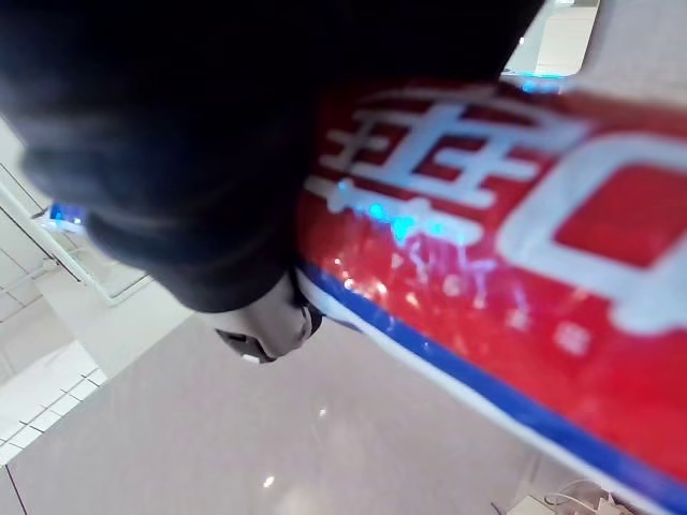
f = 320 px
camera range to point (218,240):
75 mm.
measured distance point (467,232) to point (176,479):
837 mm.
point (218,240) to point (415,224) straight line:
44 mm.
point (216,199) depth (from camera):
64 mm.
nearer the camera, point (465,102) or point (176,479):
Point (465,102).
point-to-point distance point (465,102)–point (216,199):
51 mm.
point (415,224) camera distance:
68 mm.
